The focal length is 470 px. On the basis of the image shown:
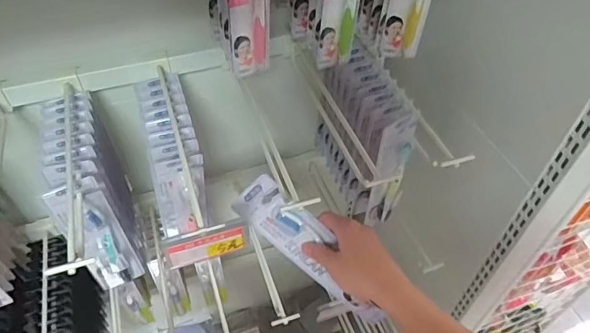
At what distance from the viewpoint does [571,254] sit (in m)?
1.02

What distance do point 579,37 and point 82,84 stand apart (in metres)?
0.58

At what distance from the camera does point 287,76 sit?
0.74 m

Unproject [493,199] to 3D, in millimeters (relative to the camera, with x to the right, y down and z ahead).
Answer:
(302, 50, 716)

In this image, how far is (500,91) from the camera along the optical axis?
2.087 feet

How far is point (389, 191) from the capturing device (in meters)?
0.67

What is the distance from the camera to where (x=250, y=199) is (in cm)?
52.0

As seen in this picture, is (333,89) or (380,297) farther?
(333,89)

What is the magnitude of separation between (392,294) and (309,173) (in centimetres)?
46.4

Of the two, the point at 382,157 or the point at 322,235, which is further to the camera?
the point at 382,157

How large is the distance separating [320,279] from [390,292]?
136mm

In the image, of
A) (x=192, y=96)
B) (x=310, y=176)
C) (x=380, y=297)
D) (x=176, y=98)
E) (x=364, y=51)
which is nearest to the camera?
(x=380, y=297)

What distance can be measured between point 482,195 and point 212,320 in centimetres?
82.3

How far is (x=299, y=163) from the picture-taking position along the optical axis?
0.89m

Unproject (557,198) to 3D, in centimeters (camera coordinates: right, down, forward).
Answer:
(42.1, 5.2, 75.4)

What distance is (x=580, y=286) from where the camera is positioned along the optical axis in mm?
1033

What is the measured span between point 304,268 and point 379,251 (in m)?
0.11

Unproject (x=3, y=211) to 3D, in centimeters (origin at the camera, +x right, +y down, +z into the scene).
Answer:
(-43.5, 6.8, 70.2)

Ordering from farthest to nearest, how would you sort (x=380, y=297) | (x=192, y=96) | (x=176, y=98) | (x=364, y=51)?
(x=192, y=96) → (x=364, y=51) → (x=176, y=98) → (x=380, y=297)

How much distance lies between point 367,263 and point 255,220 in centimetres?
14.0

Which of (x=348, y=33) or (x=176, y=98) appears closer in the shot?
(x=348, y=33)

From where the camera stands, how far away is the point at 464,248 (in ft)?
2.60

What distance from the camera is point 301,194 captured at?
90.3 centimetres
